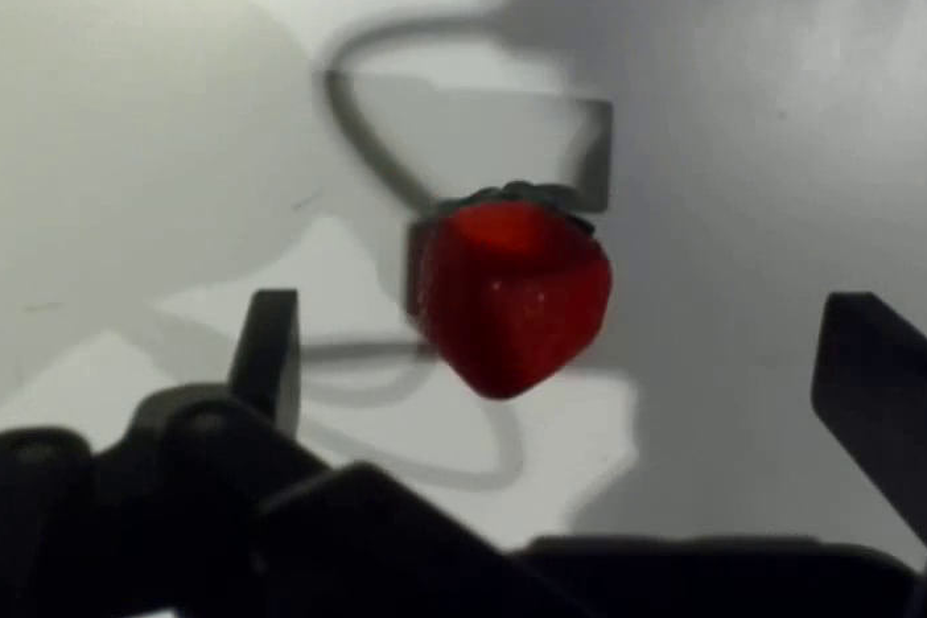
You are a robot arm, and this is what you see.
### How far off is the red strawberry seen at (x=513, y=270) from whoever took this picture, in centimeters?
22.5cm or so.

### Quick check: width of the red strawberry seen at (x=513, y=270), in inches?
1.8in, roughly.

